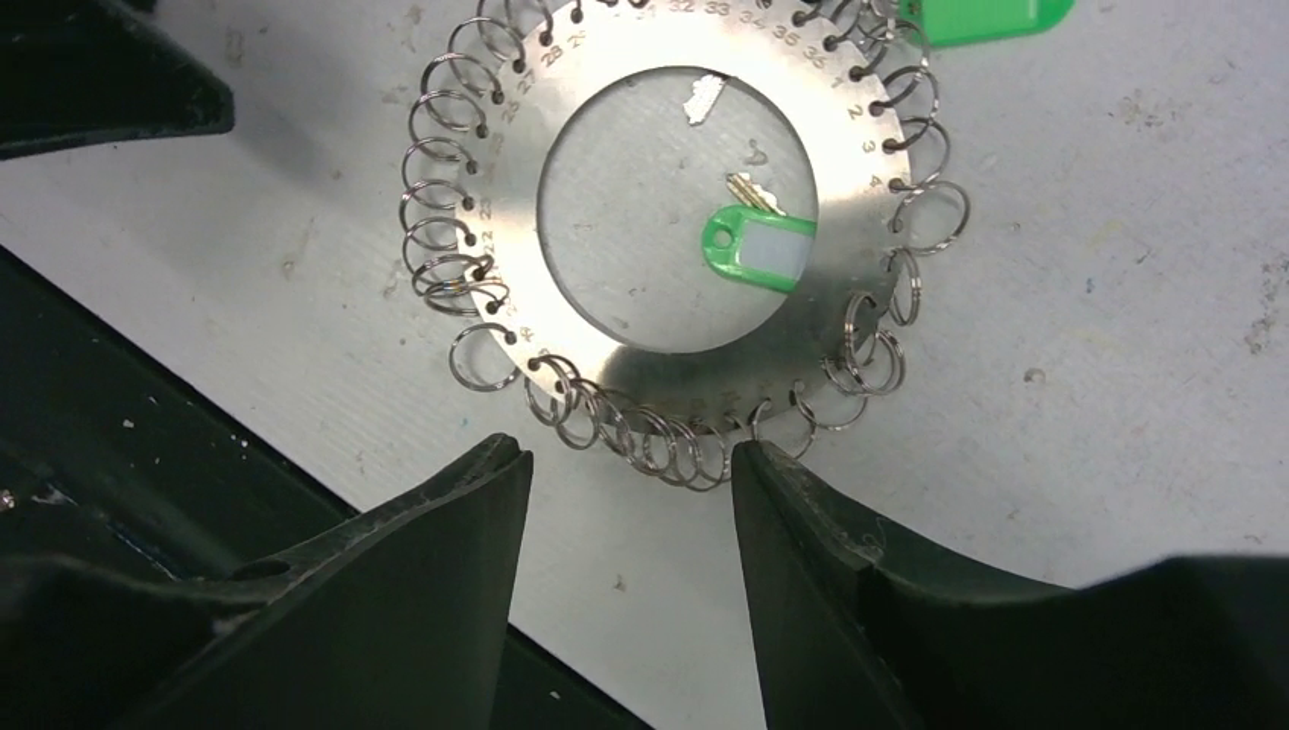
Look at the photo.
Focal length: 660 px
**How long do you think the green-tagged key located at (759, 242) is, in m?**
Roughly 0.033m.

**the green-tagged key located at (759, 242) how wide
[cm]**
My estimate is 2.2cm.

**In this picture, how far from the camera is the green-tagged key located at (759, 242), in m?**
It's about 0.201m away.

